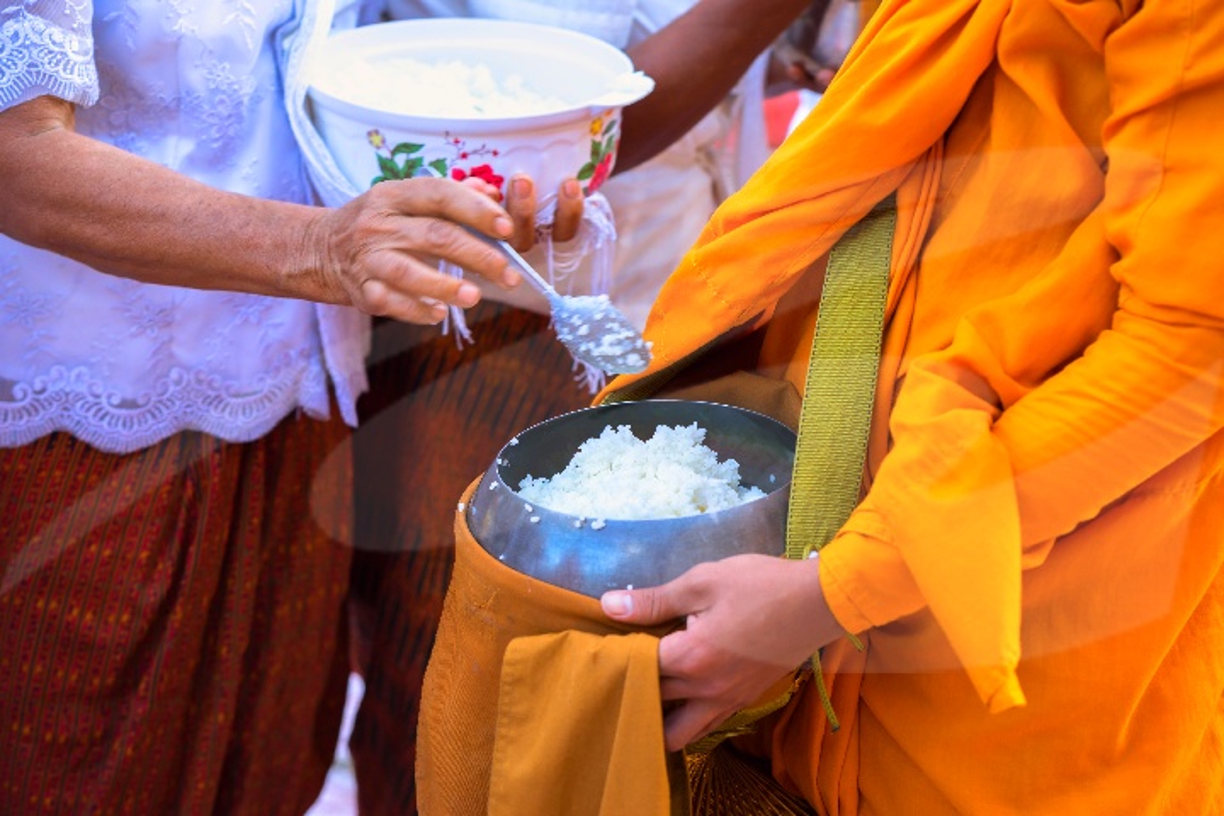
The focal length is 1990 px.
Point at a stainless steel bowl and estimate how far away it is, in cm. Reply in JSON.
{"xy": [633, 539], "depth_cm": 121.9}
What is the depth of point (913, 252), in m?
1.25
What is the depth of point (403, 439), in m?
1.84
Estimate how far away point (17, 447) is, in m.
1.61
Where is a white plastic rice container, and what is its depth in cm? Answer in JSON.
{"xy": [471, 138], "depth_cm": 150.7}
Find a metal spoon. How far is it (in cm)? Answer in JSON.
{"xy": [585, 322], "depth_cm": 135.7}
